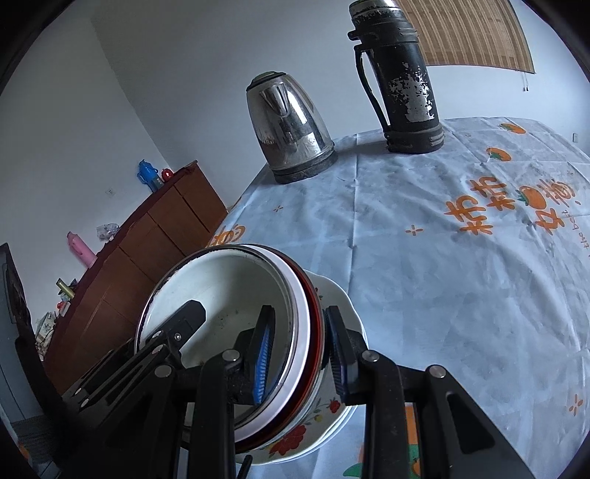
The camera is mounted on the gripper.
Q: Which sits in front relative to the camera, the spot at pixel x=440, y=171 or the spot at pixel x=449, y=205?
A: The spot at pixel x=449, y=205
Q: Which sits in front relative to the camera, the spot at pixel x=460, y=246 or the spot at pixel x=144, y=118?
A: The spot at pixel x=460, y=246
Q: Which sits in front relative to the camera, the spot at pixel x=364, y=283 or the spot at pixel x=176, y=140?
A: The spot at pixel x=364, y=283
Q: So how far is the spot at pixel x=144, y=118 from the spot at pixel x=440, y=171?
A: 2771 mm
